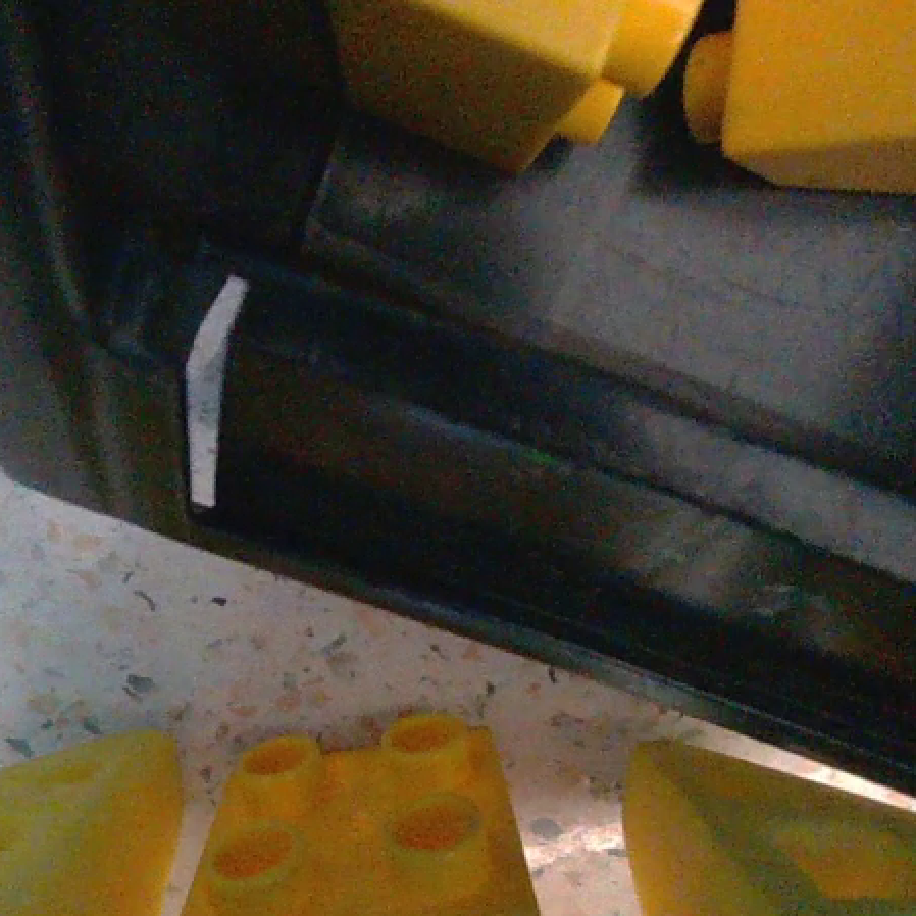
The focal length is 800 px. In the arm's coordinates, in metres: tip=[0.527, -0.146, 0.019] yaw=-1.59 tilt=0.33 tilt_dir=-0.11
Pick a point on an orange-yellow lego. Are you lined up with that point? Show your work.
Orange-yellow lego: pixel (360, 857)
Where the gripper would land: (400, 780)
Error right in the image ≈ -0.004 m
Error up in the image ≈ 0.004 m
Image right, in the arm's axes = (cos(yaw), sin(yaw)) = (cos(-1.59), sin(-1.59)) = (-0.019, -1.000)
Image up, in the arm's axes = (-sin(yaw), cos(yaw)) = (1.000, -0.019)
Move = error right · image right + error up · image up = -0.004 · (-0.019, -1.000) + 0.004 · (1.000, -0.019) = (0.004, 0.004) m
Target = tip + move = (0.527, -0.146) + (0.004, 0.004) = (0.531, -0.142) m
Length of the move = √(0.004² + 0.004²) = 0.006 m
Lined up (within 0.02 m)? 0.006 < 0.02, so yes
